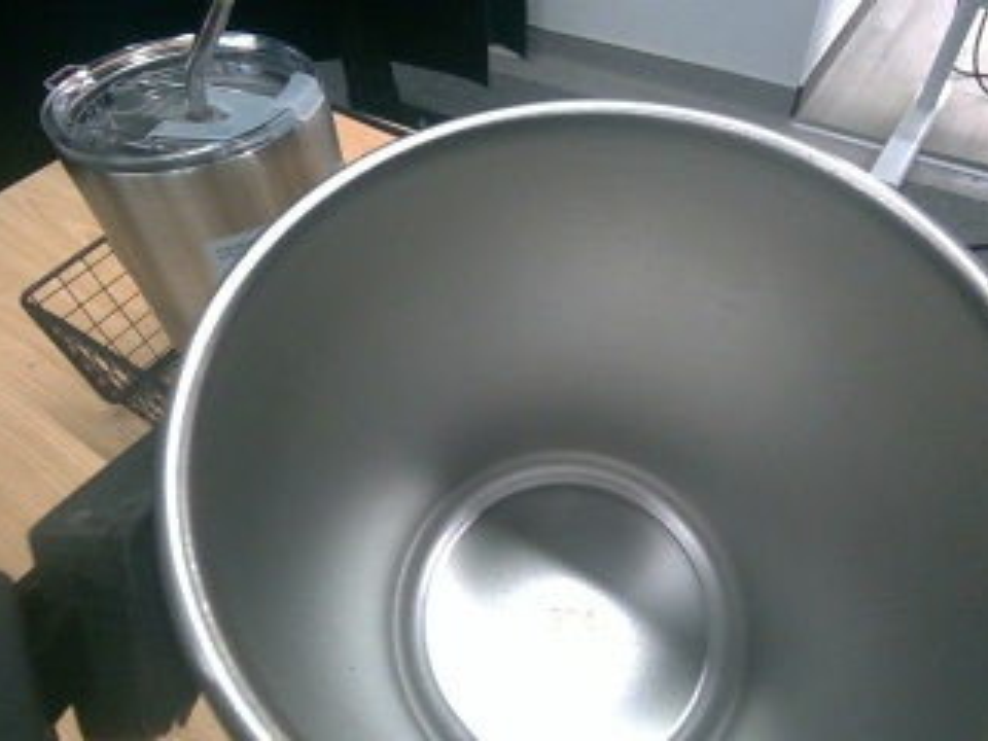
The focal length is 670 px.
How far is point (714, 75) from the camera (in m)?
1.679
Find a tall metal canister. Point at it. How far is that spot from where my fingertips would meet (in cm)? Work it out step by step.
Where the fingertips would meet: pixel (576, 409), depth ≈ 11.2 cm
Tall metal canister: pixel (196, 152), depth ≈ 19.8 cm
Forward = object depth - fingertip depth = 19.8 - 11.2 = 8.6 cm
Right of the fingertips ≈ -10.6 cm
Down from the fingertips ≈ -7.1 cm
Straight-line distance = √(forward² + right² + down²) = √(8.6² + (-10.6)² + (-7.1)²) = 15.4 cm
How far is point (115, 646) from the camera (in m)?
0.064
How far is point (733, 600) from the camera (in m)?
0.106
